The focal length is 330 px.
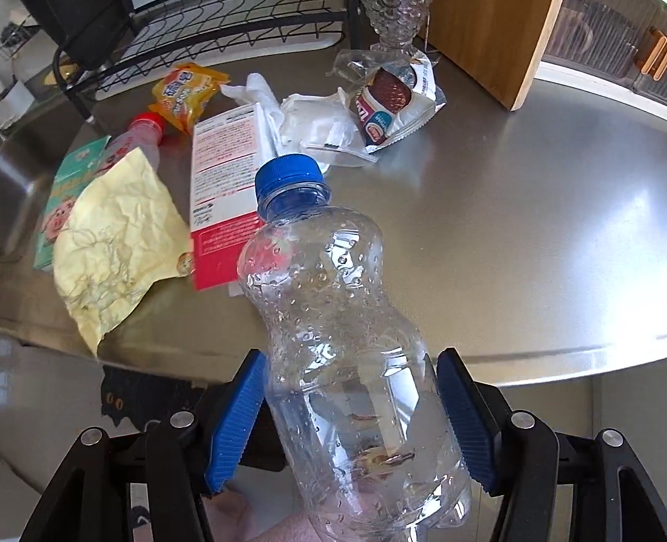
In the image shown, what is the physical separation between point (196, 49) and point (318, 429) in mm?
430

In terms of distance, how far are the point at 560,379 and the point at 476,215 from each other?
145mm

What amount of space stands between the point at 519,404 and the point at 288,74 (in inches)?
42.03

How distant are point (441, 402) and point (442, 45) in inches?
15.42

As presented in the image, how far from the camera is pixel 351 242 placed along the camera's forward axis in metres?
0.118

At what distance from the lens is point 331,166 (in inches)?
10.84

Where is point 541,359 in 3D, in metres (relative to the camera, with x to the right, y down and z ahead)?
(0.150, 0.064, 0.199)

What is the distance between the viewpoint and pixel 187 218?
0.890 ft

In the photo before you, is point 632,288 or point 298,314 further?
point 632,288

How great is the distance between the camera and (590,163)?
0.258 m

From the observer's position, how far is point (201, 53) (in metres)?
0.314

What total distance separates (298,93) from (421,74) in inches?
5.46

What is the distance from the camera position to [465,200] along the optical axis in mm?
252

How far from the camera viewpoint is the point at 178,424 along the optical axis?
70mm

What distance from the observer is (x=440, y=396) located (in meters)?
0.101

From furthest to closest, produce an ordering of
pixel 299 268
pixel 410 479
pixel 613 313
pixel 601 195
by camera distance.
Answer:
pixel 601 195 → pixel 613 313 → pixel 299 268 → pixel 410 479

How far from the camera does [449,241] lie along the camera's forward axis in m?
0.240

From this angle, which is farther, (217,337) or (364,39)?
(364,39)

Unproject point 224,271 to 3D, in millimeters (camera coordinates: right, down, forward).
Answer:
(-63, 0, 185)

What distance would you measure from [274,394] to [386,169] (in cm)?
21.8

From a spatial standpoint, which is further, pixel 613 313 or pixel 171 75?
pixel 171 75

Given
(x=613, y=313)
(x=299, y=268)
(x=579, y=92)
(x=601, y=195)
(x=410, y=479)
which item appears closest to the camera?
(x=410, y=479)

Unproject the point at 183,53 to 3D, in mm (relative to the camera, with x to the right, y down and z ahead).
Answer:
(-193, -275, 322)
